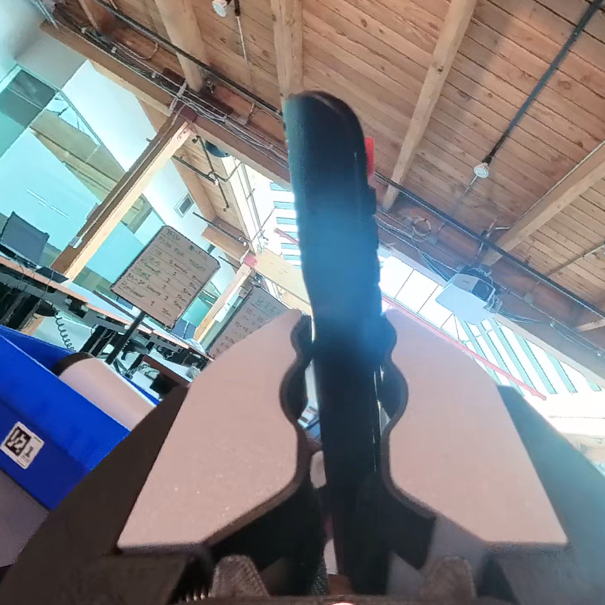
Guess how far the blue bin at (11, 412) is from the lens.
approximately 44.2 cm
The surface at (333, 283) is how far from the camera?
approximately 10.9 cm
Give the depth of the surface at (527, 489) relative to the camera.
approximately 6.4 cm
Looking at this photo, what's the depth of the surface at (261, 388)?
approximately 9.3 cm
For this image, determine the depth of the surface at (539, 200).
approximately 351.4 cm
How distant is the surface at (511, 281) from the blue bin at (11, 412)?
approximately 478.9 cm
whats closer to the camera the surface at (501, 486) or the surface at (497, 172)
the surface at (501, 486)
